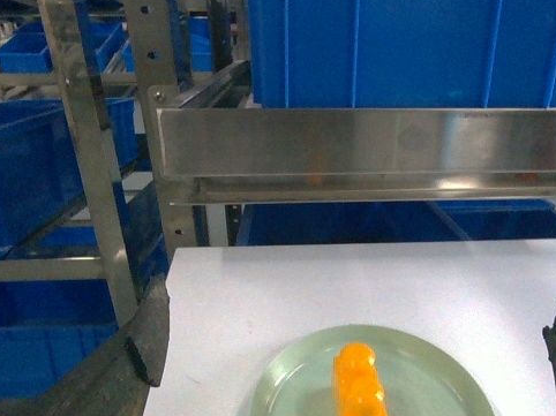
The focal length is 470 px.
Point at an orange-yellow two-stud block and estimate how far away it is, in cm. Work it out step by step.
Location: (358, 392)
Edge pixels: (335, 403), (383, 397)
Span in pixels = √((383 - 335)² + (403 - 397)²) = 48 px
True span ≈ 3.4 cm
Depth = focal length × true span / span in pixels = 470 × 3.4 / 48 = 33.3 cm
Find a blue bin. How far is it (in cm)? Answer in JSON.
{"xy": [414, 21], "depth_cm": 43.7}
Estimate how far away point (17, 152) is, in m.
0.674
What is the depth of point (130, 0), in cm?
51.5
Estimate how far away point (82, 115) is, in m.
0.555
